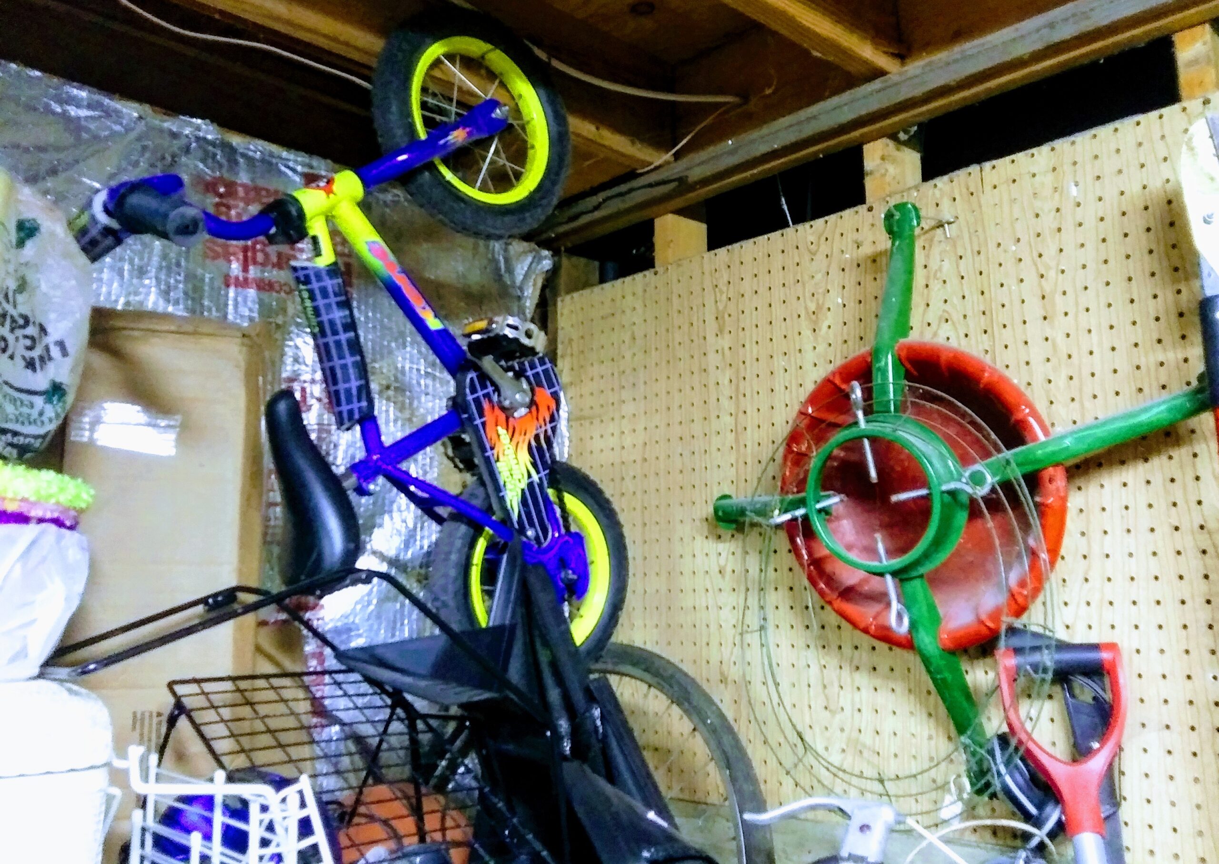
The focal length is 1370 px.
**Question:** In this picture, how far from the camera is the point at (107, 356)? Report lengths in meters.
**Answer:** Somewhere near 1.669 m.

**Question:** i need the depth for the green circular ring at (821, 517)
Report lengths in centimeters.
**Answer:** 173.5 cm or so.

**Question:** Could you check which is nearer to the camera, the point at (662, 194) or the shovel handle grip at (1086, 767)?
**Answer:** Should be the shovel handle grip at (1086, 767).

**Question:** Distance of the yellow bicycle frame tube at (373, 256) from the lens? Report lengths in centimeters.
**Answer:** Estimated at 183.3 cm.

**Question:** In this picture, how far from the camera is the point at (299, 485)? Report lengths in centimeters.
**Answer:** I'd say 163.8 cm.

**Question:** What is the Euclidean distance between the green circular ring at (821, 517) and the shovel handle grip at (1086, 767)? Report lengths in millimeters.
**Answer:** I get 431 mm.

